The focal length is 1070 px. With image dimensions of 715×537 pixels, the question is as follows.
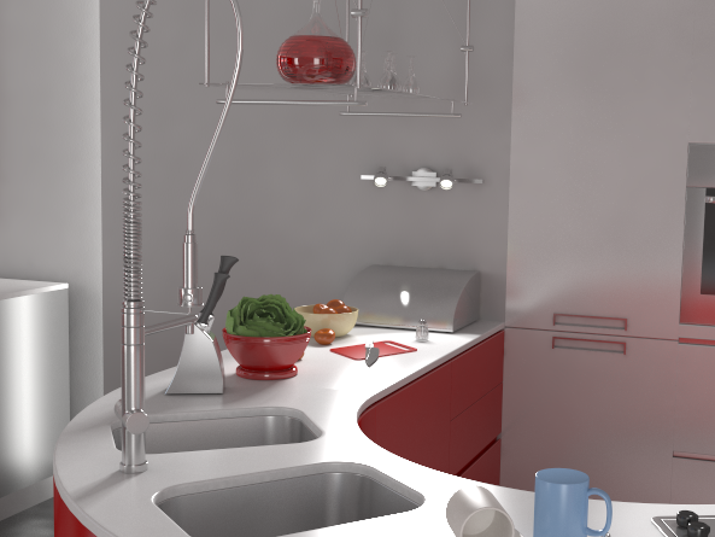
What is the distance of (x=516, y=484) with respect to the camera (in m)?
3.75

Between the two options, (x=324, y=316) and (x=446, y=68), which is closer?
(x=324, y=316)

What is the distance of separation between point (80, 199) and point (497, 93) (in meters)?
1.92

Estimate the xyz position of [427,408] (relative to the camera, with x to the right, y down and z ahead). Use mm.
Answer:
(196, 391, 2980)

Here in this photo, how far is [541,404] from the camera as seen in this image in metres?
3.69

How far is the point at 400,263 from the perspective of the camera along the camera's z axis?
3841 mm

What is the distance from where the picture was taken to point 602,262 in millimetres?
3555

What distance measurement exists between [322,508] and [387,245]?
190 cm

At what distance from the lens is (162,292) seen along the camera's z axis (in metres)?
4.24

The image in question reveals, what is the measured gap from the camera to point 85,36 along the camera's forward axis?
14.8 feet

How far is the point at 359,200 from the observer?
3.88 m

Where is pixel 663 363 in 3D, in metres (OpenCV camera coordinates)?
(1.03, 0.32, 3.51)

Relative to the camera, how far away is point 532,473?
12.2ft

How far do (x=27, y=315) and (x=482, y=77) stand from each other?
2.04 meters

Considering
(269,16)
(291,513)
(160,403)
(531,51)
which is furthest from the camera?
(269,16)

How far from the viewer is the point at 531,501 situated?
1.81m

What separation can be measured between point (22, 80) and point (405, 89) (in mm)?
1980

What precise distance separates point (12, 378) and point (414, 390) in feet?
6.78

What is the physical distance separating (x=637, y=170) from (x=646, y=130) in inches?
5.3

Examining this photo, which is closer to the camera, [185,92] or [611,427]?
[611,427]

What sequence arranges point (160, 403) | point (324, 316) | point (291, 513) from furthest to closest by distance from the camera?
point (324, 316)
point (160, 403)
point (291, 513)

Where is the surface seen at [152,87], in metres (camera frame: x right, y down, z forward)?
(-0.77, -0.69, 4.17)
